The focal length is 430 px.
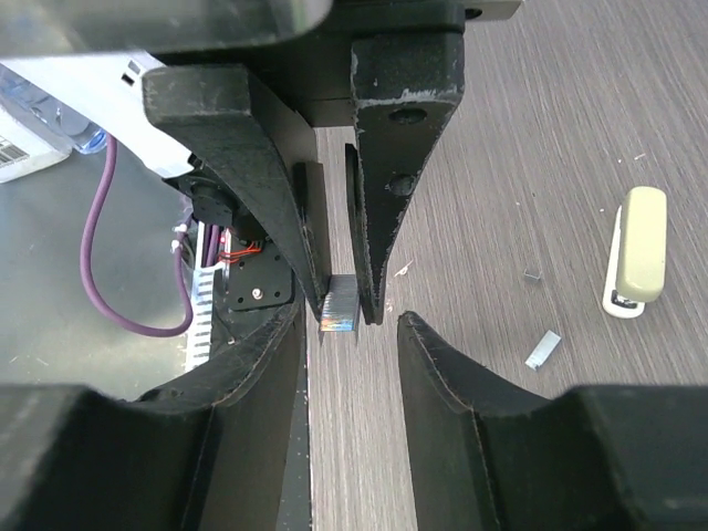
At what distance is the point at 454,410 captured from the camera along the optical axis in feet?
0.209

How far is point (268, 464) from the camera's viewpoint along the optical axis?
9.3cm

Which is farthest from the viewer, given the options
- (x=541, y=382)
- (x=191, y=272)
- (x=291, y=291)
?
(x=191, y=272)

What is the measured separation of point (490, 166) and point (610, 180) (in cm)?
10.8

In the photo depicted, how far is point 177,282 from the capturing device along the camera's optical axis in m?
0.455

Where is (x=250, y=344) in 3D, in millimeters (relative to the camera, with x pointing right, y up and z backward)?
(-25, -19, -105)

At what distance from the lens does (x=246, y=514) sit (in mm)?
81

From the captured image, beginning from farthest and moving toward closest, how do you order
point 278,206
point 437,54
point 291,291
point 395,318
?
point 291,291, point 395,318, point 278,206, point 437,54

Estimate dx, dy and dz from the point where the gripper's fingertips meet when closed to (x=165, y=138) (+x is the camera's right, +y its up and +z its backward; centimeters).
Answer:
(-13.5, 10.9, -16.3)

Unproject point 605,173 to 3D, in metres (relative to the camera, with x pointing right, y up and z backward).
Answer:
(0.234, 0.086, -0.401)

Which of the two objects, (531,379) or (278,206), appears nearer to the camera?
(278,206)

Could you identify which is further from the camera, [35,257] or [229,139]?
[35,257]

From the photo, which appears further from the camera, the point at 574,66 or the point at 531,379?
the point at 574,66

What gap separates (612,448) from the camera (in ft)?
0.105

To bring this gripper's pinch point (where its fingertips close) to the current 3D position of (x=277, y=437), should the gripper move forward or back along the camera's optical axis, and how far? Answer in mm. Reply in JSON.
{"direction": "back", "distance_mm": 46}

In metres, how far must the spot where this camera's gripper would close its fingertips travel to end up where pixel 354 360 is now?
0.253

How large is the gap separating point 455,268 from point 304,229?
290 mm

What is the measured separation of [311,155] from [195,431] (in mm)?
110

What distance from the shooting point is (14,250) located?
1.825 ft

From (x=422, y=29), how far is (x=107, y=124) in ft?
0.995

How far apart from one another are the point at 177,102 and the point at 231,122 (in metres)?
0.011

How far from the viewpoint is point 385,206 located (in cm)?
12.6

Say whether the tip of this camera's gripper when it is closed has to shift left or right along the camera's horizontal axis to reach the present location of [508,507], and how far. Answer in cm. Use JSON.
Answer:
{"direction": "right", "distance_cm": 2.1}

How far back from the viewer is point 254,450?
3.19 inches

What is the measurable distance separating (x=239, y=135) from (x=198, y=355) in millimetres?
387

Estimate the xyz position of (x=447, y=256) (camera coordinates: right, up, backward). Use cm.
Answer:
(8.7, 0.8, -40.9)

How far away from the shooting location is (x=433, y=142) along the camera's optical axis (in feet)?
0.330
